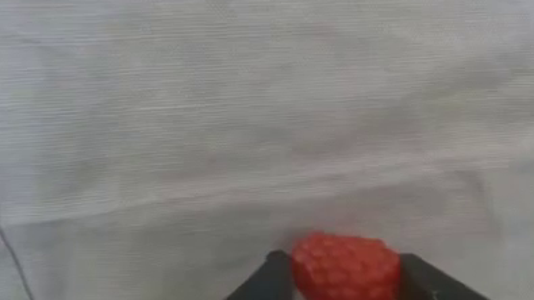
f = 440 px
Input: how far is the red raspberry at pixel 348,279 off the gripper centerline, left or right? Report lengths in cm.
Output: left: 0.3 cm
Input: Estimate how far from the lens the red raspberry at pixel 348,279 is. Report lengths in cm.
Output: about 9.5 cm
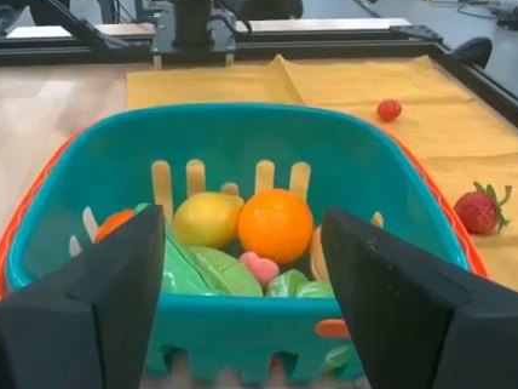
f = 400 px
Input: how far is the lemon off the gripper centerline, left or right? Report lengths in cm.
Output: left: 1.1 cm
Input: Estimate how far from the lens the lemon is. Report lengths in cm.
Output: about 27.6 cm
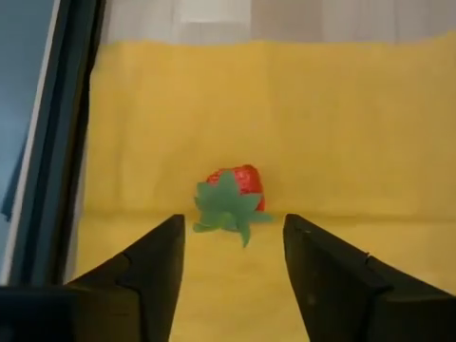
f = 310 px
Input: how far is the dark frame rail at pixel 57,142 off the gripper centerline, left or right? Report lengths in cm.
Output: left: 9.7 cm
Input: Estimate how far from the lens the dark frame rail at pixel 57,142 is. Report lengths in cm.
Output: about 17.7 cm
